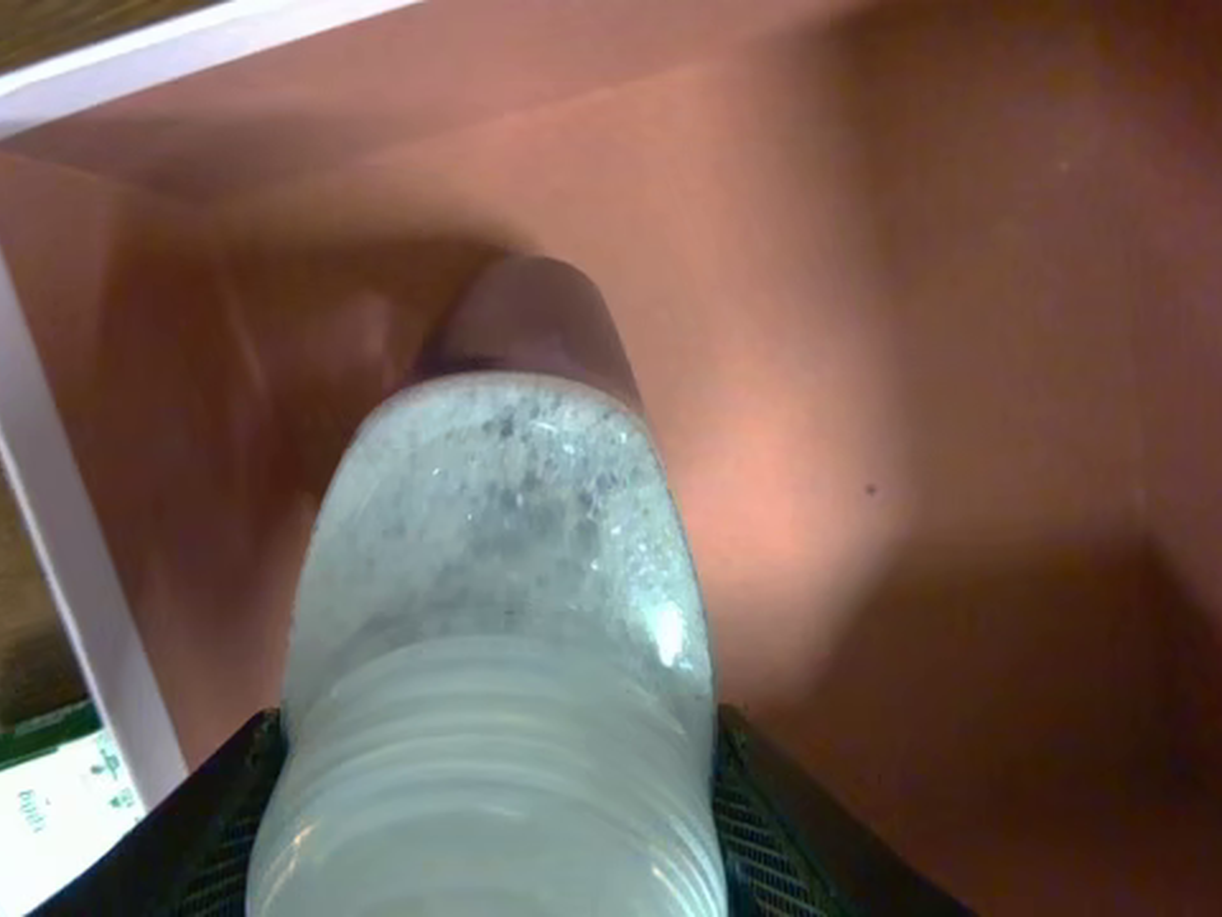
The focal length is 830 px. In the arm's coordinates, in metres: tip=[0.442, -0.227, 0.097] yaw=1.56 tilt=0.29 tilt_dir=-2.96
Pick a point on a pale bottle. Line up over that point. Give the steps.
Pale bottle: pixel (492, 587)
Spot straight below the gripper: (532, 528)
Gap right in the picture ~ 0.000 m
Gap up in the picture ~ 0.023 m (measured parallel to the ground, though from here the point appears below the landing spot)
Picture right, in the arm's axes = (cos(yaw), sin(yaw)) = (cos(1.56), sin(1.56)) = (0.011, 1.000)
Picture up, in the arm's axes = (-sin(yaw), cos(yaw)) = (-1.000, 0.011)
Move = gap right * picture right + gap up * picture up = 0.000 * (0.011, 1.000) + 0.023 * (-1.000, 0.011) = (-0.023, 0.000) m
New position = tip + move = (0.442, -0.227) + (-0.023, 0.000) = (0.419, -0.227) m
Distance to move = sqrt((-0.023)**2 + 0.000**2) = 0.023 m
Lined up before the move (within 0.02 m)? 0.023 >= 0.02, so no
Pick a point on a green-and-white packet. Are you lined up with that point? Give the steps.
Green-and-white packet: pixel (34, 803)
Spot straight below the gripper: (532, 528)
Gap right in the picture ~ -0.113 m
Gap up in the picture ~ -0.060 m
Picture right, in the arm's axes = (cos(yaw), sin(yaw)) = (cos(1.56), sin(1.56)) = (0.011, 1.000)
Picture up, in the arm's axes = (-sin(yaw), cos(yaw)) = (-1.000, 0.011)
Move = gap right * picture right + gap up * picture up = -0.113 * (0.011, 1.000) + (-0.060) * (-1.000, 0.011) = (0.059, -0.114) m
New position = tip + move = (0.442, -0.227) + (0.059, -0.114) = (0.501, -0.341) m
Distance to move = sqrt(0.059**2 + (-0.114)**2) = 0.128 m
Lined up (within 0.02 m)? 0.128 >= 0.02, so no
